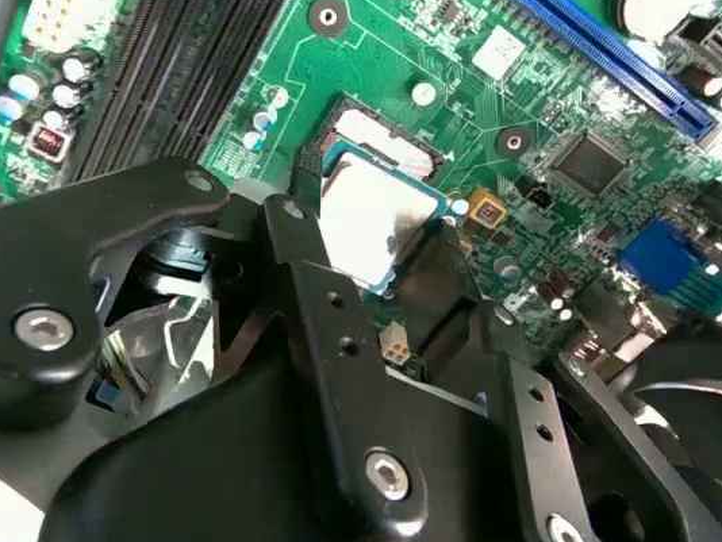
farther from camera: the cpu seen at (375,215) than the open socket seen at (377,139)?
No.

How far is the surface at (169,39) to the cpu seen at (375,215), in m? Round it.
0.08 m

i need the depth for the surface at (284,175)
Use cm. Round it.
19 cm.

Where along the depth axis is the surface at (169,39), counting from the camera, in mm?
Close to 153 mm.

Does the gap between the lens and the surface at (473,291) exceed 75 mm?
Yes.

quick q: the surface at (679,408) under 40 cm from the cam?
Yes.

